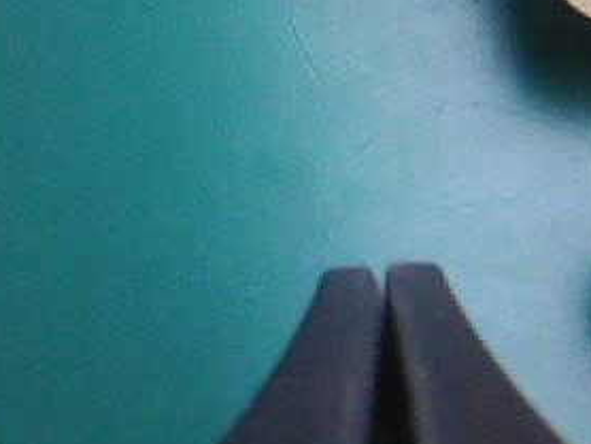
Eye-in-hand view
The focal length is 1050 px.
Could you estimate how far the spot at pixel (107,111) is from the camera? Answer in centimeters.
26.4
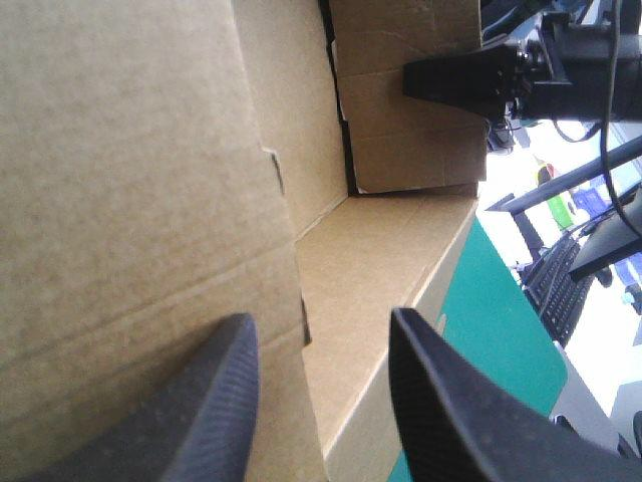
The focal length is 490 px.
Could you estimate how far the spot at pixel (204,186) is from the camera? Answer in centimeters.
10.6
